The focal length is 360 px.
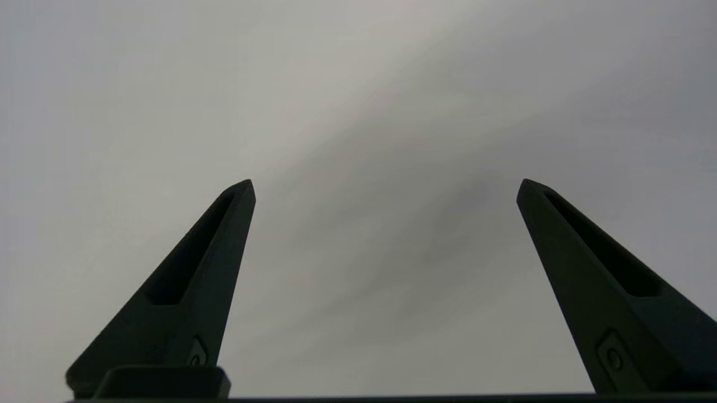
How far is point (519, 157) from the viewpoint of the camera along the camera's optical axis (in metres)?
0.176

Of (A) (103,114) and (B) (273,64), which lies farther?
(A) (103,114)

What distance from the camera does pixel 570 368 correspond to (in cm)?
22.2

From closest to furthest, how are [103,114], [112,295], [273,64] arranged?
[273,64], [103,114], [112,295]

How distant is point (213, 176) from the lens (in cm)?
20.5

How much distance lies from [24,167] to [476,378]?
0.316 metres

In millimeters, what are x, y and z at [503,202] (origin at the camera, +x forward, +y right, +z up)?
(186, 72, 2)

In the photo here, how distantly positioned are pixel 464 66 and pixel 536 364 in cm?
18.5

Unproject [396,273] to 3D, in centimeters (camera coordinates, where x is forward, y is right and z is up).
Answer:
(21.3, 1.9, -4.0)

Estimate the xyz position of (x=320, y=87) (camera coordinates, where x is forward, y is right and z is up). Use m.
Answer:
(0.177, -0.021, 0.058)

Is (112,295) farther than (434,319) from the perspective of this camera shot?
Yes

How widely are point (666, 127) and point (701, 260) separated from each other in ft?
0.248

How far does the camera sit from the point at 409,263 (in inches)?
8.21

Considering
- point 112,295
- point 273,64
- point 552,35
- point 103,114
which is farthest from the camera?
point 112,295

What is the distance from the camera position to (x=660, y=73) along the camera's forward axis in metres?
0.153

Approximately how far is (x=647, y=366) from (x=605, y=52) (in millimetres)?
137

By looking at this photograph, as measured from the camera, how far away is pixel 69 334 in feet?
0.916

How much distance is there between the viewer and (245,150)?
0.196m

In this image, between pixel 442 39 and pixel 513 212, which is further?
pixel 513 212

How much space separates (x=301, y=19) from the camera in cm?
16.6

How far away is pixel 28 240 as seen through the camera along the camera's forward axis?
24.6 cm

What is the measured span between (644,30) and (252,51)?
0.566ft

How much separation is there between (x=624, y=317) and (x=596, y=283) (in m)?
0.011
